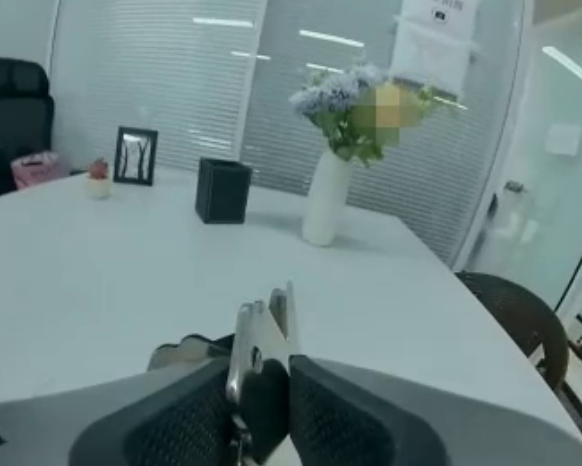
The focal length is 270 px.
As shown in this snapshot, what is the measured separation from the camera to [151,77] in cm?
96.1

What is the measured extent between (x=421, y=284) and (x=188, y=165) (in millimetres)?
992

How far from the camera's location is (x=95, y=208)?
46.0 cm

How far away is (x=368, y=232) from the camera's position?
68.8cm

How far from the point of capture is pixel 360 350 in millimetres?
283

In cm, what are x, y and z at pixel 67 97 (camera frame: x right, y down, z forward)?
(-108.4, -66.9, 98.4)

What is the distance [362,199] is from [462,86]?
623 millimetres

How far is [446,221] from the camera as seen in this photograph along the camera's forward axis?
1.127 meters

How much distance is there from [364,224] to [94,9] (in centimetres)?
149.0

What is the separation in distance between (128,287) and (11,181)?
1208mm

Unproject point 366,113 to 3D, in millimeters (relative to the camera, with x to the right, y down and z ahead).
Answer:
(119, -183, 396)

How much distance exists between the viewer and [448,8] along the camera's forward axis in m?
0.813

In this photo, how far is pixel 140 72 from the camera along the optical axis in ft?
3.125

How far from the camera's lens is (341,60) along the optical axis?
0.924 meters

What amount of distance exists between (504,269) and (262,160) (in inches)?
53.50

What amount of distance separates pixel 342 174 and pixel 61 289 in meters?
0.462

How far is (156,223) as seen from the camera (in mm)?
466

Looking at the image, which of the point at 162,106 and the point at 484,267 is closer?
the point at 162,106

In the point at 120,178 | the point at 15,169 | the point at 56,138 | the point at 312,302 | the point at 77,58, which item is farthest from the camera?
the point at 56,138

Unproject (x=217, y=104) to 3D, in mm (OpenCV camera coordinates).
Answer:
(-289, -517, 1000)

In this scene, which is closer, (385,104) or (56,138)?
(385,104)

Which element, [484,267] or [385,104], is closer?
[385,104]

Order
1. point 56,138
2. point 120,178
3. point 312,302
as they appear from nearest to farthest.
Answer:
point 312,302 < point 120,178 < point 56,138
